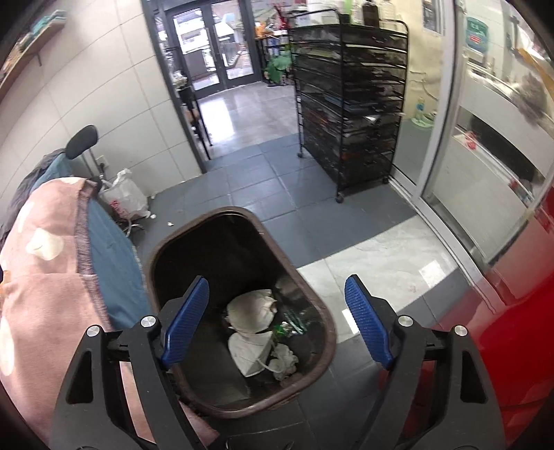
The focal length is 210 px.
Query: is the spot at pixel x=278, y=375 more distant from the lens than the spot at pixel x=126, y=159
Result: no
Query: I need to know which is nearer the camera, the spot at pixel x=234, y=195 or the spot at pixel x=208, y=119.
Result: the spot at pixel x=234, y=195
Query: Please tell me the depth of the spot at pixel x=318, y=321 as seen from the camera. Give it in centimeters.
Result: approximately 25.4 centimeters
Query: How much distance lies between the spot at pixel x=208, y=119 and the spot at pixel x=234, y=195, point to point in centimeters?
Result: approximately 194.7 centimeters
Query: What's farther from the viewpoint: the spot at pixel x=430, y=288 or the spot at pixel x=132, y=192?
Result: the spot at pixel x=132, y=192
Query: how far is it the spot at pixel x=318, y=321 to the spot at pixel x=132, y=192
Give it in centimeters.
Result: approximately 134.0 centimeters
